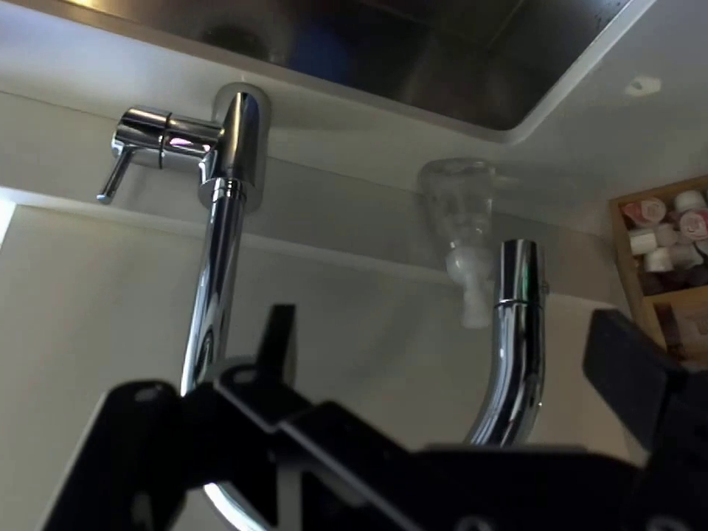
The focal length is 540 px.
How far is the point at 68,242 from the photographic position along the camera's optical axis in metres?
0.462

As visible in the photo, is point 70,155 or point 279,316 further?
point 70,155

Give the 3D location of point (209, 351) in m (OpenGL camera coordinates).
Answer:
(-0.101, -0.060, -0.373)

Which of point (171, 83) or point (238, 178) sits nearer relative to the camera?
point (238, 178)

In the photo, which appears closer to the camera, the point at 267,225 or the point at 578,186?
the point at 267,225

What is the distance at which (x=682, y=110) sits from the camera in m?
0.530

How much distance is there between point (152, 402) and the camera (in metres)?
0.103

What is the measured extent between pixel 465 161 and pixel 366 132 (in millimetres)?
116

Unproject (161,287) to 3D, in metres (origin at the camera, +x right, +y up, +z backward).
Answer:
(-0.170, -0.020, -0.475)

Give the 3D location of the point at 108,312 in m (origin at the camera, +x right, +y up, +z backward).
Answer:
(-0.206, -0.039, -0.448)

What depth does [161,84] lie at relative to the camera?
480mm

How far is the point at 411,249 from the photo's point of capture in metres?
0.576

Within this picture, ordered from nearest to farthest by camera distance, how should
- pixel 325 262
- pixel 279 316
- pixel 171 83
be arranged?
pixel 279 316
pixel 171 83
pixel 325 262

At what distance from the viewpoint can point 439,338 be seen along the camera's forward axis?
560mm

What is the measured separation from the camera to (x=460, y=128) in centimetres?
54.8

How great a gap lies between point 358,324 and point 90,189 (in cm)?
27.4

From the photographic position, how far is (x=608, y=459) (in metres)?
0.095

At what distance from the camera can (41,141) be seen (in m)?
0.471

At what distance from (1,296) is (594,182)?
1.964 ft

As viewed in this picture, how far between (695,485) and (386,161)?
0.518m

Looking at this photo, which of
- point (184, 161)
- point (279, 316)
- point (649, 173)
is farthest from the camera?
point (649, 173)

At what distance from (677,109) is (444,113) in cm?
21.9

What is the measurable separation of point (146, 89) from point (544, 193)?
17.40 inches
